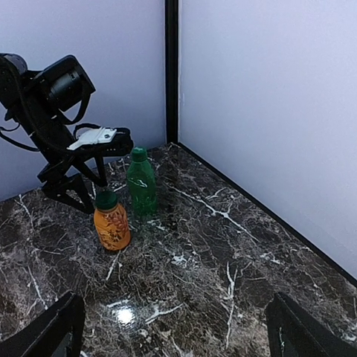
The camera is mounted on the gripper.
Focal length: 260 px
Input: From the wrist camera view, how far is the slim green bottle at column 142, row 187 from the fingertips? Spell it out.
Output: Four hundred twenty-nine millimetres
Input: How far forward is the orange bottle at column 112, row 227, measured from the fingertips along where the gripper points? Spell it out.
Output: Three hundred three millimetres
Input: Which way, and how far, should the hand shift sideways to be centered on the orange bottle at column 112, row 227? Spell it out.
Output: Left: one hundred sixteen millimetres
